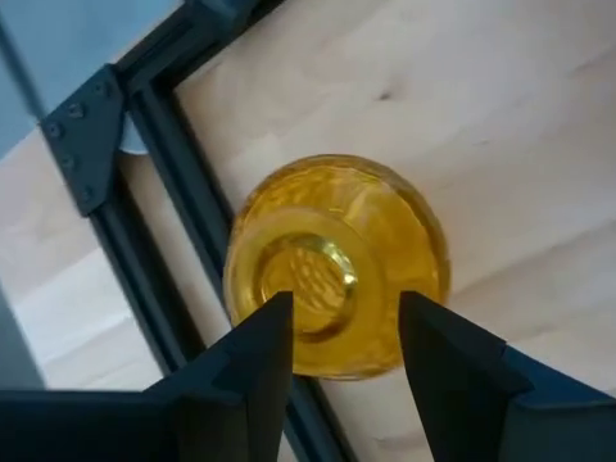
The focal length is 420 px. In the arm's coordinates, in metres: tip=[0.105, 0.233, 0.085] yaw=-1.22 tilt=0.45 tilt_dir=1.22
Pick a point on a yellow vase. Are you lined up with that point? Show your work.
Yellow vase: at (334, 267)
Going straight down, the gripper lands at: (344, 307)
Offset right in the picture ≈ -0.003 m
Offset up in the picture ≈ 0.011 m
Picture right, in the arm's axes = (cos(yaw), sin(yaw)) = (cos(-1.22), sin(-1.22)) = (0.344, -0.939)
Picture up, in the arm's axes = (-sin(yaw), cos(yaw)) = (0.939, 0.344)
Move = offset right * picture right + offset up * picture up = -0.003 * (0.344, -0.939) + 0.011 * (0.939, 0.344) = (0.009, 0.007) m
Goal = tip + move = (0.105, 0.233) + (0.009, 0.007) = (0.114, 0.240) m
Distance to move = sqrt(0.009^2 + 0.007^2) = 0.011 m
Lined up (within 0.02 m)? 0.011 < 0.02, so yes
